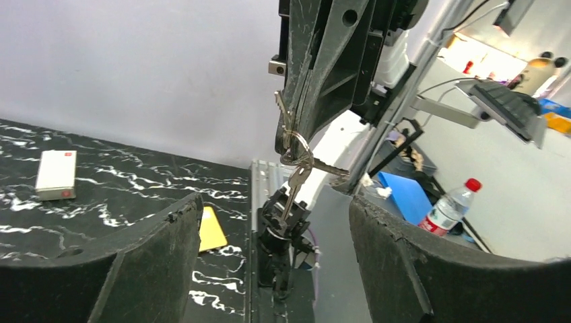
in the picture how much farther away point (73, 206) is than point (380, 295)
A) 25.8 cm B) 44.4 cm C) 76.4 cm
B) 44.4 cm
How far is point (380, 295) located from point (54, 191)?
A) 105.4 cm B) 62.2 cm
B) 62.2 cm
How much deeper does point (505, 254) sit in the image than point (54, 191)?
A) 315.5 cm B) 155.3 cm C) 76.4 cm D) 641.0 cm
B) 155.3 cm
